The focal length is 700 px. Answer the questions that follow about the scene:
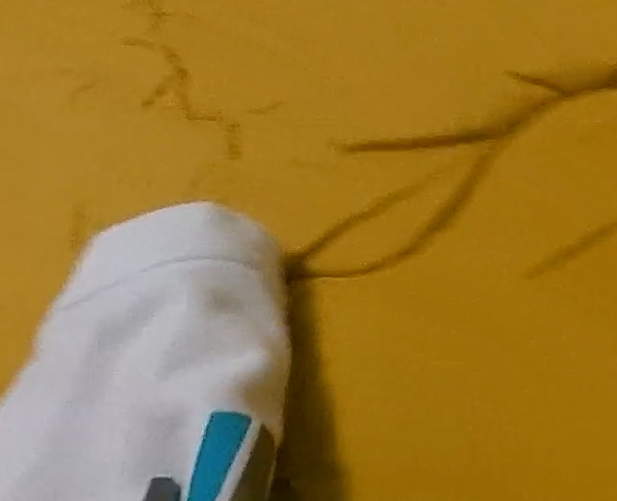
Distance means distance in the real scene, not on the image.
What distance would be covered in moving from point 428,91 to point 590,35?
5.4 cm

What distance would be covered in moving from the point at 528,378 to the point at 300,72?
15.7 cm

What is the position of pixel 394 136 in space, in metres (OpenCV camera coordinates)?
(0.026, -0.035, 0.213)

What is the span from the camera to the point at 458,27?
21.9cm

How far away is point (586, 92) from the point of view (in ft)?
0.58

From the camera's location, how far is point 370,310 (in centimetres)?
18.6

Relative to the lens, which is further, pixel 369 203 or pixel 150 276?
pixel 369 203

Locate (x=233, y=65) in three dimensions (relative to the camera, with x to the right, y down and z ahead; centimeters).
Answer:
(-3.1, -8.1, 30.1)

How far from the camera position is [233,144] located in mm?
270

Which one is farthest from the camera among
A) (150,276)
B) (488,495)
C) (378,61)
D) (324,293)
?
(378,61)

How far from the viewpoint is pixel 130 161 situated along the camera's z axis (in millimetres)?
316

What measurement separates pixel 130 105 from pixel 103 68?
0.226 ft

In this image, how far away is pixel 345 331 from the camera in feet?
0.61

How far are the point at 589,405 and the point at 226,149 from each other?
17.5 cm

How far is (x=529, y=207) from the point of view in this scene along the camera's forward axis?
17.2cm

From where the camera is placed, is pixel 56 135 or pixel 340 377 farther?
pixel 56 135

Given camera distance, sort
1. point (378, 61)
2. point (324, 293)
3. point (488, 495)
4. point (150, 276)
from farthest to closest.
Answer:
1. point (378, 61)
2. point (324, 293)
3. point (150, 276)
4. point (488, 495)

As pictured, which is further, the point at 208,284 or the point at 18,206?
the point at 18,206

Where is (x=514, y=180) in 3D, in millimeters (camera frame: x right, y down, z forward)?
(54, -19, 178)

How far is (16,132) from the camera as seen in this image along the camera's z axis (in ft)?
1.43

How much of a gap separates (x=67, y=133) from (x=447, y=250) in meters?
0.27

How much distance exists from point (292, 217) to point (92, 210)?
129 mm

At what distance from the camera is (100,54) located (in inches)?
16.46
